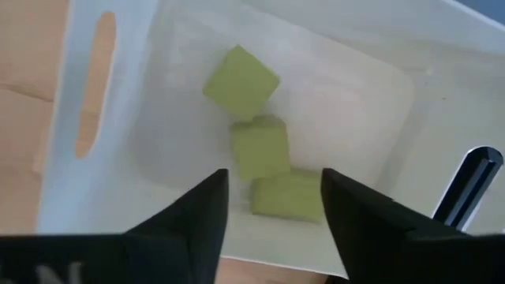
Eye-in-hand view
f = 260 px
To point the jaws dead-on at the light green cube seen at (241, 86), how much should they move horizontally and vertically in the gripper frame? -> 1.7 cm to the left, then 3.5 cm up
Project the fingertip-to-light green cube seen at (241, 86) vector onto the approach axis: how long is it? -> 5.0 cm
